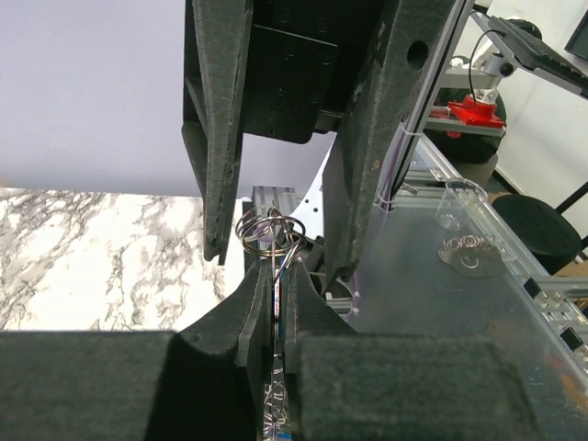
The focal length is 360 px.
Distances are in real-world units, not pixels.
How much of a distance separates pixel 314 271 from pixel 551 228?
1.115 metres

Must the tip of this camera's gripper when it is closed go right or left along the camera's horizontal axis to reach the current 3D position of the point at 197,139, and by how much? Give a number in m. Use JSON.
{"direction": "left", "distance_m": 0.036}

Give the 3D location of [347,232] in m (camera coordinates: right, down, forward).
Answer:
(0.017, 0.003, 0.124)

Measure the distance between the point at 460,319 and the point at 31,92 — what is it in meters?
0.828

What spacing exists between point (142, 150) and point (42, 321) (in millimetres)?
354

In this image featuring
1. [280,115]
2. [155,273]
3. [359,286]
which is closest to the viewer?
[280,115]

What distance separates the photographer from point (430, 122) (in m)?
1.211

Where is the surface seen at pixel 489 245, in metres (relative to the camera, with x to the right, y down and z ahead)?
(0.416, 0.045, 0.775)

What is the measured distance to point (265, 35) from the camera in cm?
13.8

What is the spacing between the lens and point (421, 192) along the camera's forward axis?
90.3 centimetres

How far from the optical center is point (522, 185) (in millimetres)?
2574

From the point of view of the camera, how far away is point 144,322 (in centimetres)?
51.2

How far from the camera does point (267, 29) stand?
136mm

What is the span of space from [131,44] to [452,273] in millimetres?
701

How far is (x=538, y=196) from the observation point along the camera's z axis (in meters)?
2.453

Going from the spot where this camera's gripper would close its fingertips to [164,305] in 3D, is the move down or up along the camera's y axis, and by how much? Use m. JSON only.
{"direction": "down", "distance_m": 0.102}

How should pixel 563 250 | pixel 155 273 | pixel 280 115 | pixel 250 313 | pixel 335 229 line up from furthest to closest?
1. pixel 563 250
2. pixel 155 273
3. pixel 280 115
4. pixel 335 229
5. pixel 250 313

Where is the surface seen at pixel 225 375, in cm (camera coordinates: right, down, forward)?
(-0.9, 2.0, 4.7)

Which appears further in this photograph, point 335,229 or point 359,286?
point 359,286

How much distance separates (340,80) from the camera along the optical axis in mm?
149

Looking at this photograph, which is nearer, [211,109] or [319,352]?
[319,352]

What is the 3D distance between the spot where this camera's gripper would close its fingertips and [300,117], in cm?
7.1

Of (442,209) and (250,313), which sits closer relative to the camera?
(250,313)

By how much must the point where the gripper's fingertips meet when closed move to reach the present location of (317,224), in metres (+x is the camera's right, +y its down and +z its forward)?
(0.033, -0.019, 0.322)

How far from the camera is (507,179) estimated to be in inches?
105.48

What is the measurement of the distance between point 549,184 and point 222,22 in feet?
9.317

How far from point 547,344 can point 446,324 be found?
6.97 inches
